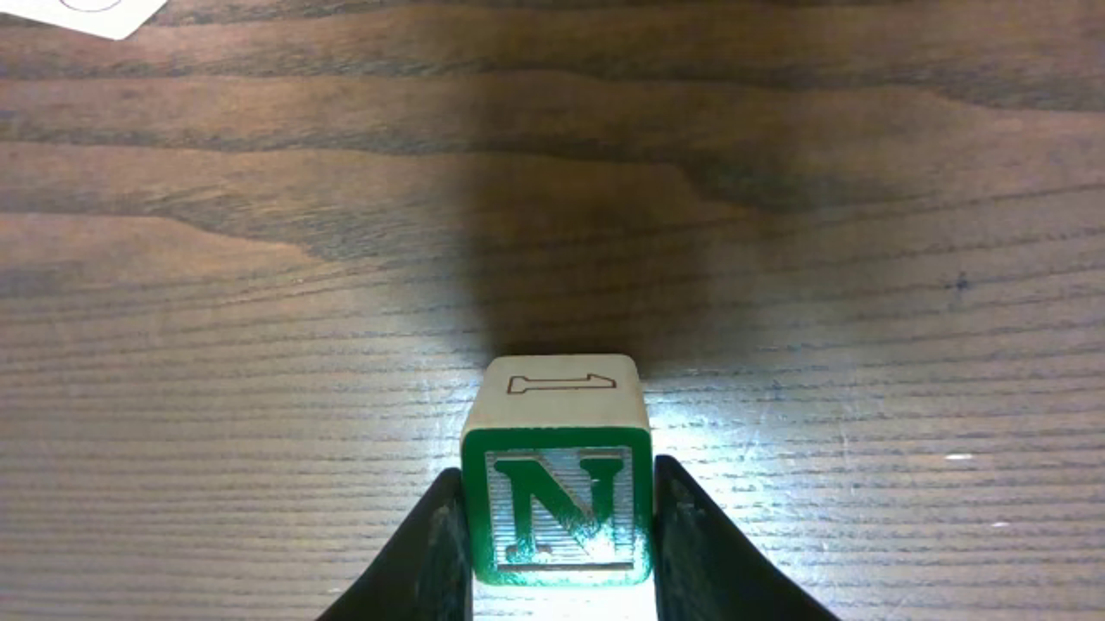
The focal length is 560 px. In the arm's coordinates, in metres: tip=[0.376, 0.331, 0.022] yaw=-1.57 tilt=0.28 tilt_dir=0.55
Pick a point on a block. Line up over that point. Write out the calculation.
Block: pixel (555, 439)
Going straight down, the gripper lands at: (545, 513)
Offset right in the picture ≈ 0.002 m
Offset up in the picture ≈ 0.014 m
Picture right, in the arm's axes = (cos(yaw), sin(yaw)) = (cos(-1.57), sin(-1.57)) = (0.001, -1.000)
Picture up, in the arm's axes = (-sin(yaw), cos(yaw)) = (1.000, 0.001)
Move = offset right × picture right + offset up × picture up = 0.002 × (0.001, -1.000) + 0.014 × (1.000, 0.001) = (0.014, -0.002) m
Target = tip + move = (0.376, 0.331) + (0.014, -0.002) = (0.390, 0.329) m
Length of the move = √(0.014² + (-0.002)²) = 0.014 m
Lined up before the move (within 0.02 m)? 0.014 < 0.02, so yes
